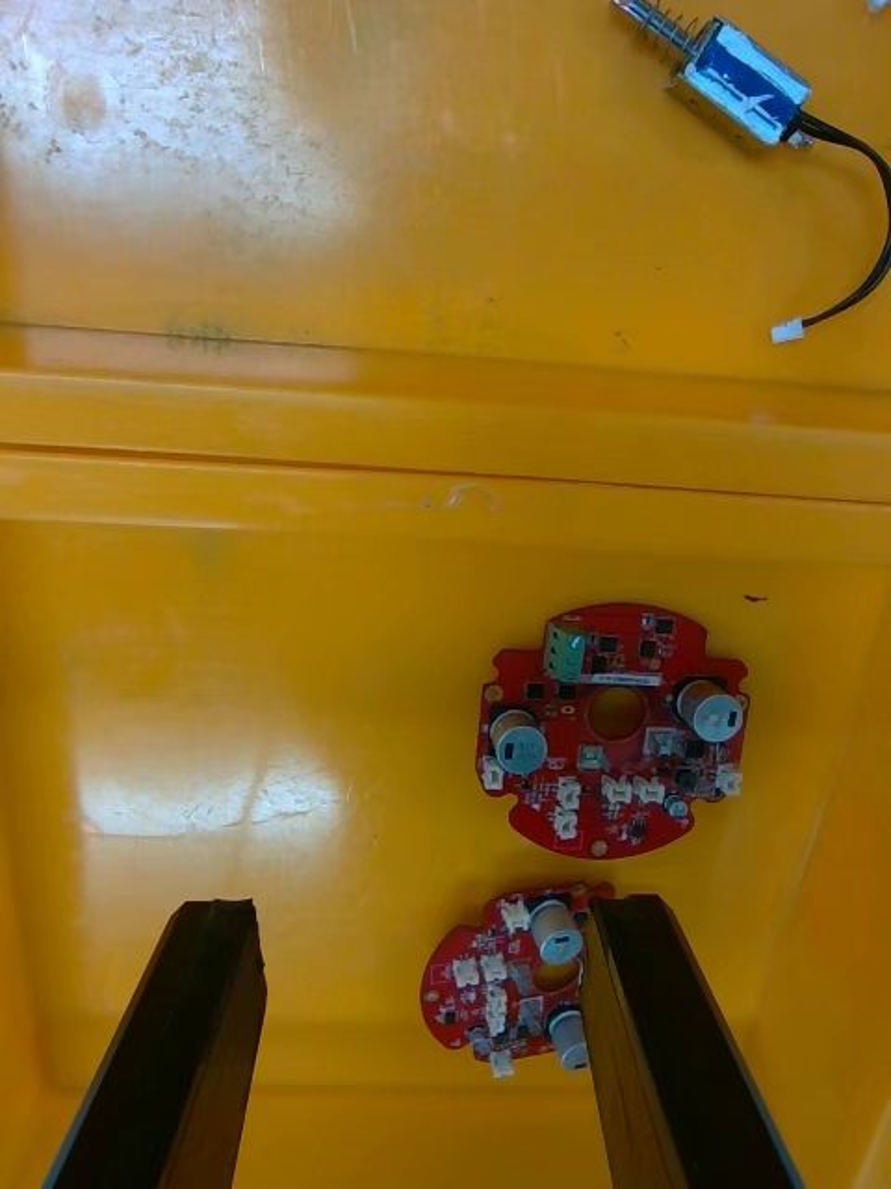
2 inches wide hole, the circuit board @ (611,729) pass or not
(Y/N) N
How far back from the lens is the circuit board @ (611,729)? Roughly is fine. Depth: 10 inches.
